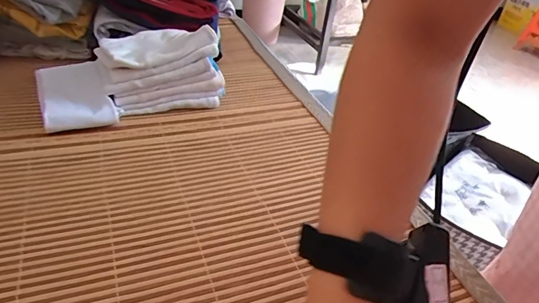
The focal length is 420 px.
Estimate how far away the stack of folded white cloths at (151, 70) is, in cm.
60.3
